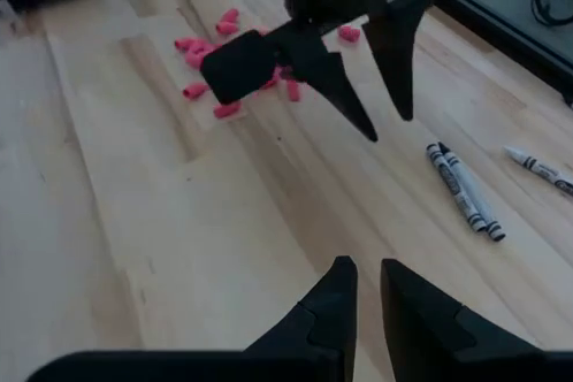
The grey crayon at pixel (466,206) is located 6.8 inches from the end effector's fingertips.
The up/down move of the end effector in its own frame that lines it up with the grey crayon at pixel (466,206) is 1.4 inches down.
